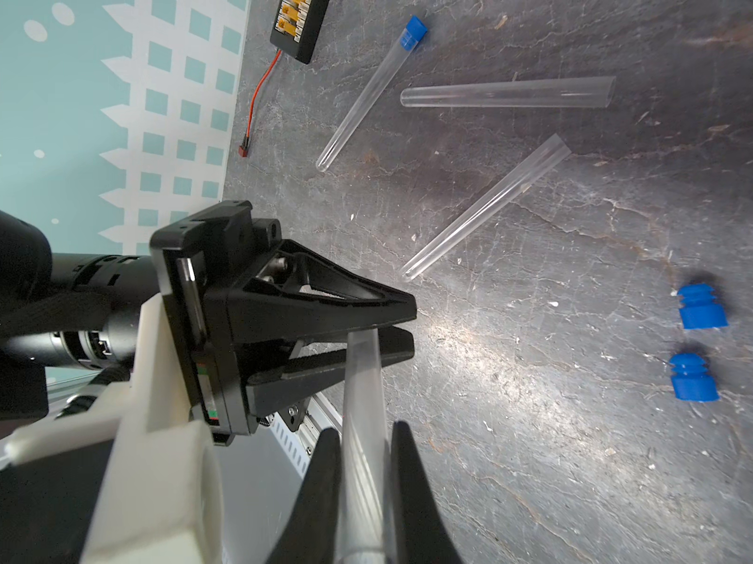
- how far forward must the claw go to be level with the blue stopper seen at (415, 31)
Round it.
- About 25 cm.
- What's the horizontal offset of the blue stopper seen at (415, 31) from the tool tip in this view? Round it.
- 5 cm to the right.
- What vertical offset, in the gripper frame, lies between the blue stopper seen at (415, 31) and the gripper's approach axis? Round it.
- 14 cm up.
